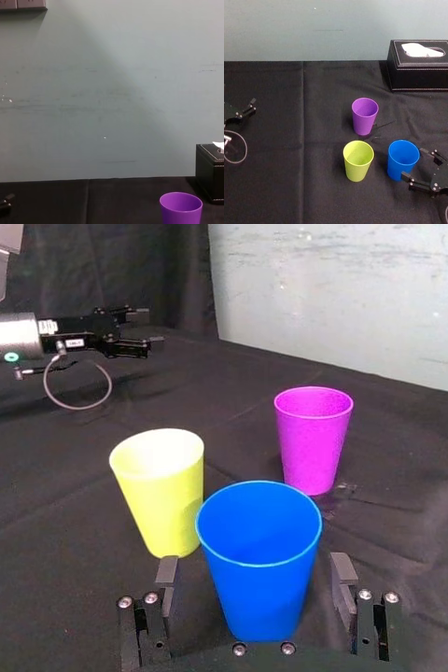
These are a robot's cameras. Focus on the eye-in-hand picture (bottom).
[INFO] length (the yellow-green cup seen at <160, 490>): 0.095 metres
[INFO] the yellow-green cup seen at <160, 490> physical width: 0.054 metres
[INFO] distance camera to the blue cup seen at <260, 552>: 0.228 metres
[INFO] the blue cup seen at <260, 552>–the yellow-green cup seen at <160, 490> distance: 0.073 metres
